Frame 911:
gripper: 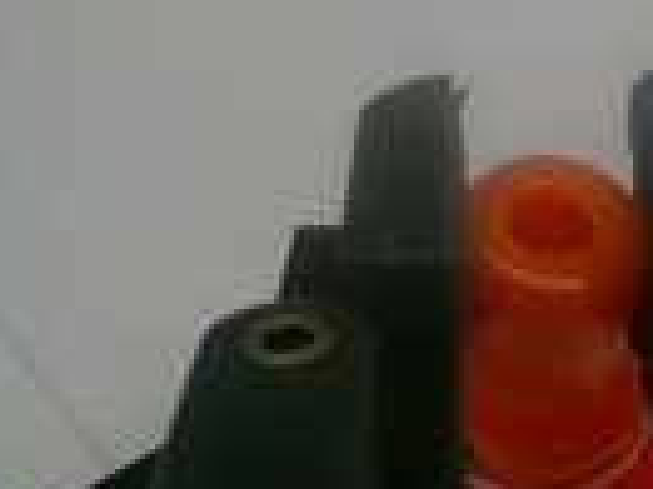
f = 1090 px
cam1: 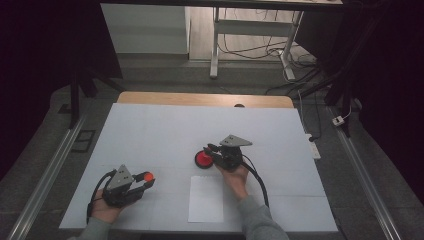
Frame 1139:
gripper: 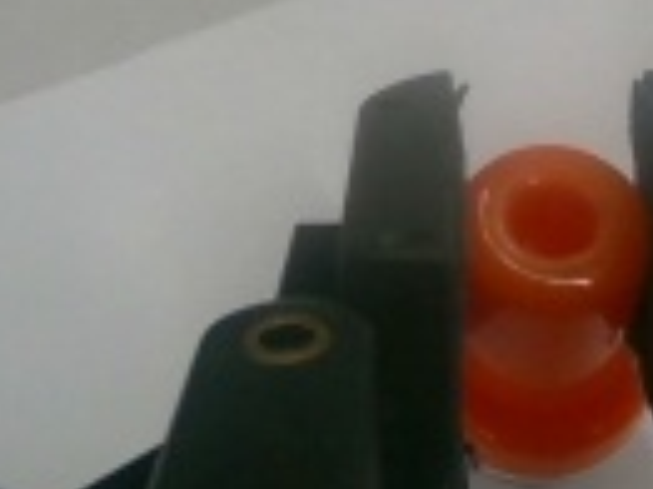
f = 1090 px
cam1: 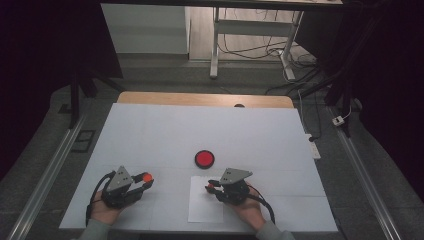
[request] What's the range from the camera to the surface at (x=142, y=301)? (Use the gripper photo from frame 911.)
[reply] About 19.1 cm
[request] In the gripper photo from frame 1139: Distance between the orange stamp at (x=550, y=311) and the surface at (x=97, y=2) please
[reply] About 9.8 cm
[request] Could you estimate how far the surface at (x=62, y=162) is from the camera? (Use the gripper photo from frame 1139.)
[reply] About 14.4 cm
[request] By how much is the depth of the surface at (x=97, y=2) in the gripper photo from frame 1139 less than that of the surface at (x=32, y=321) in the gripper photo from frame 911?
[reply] 3.5 cm
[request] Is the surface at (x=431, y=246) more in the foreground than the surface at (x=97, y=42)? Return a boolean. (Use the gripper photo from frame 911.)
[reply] True
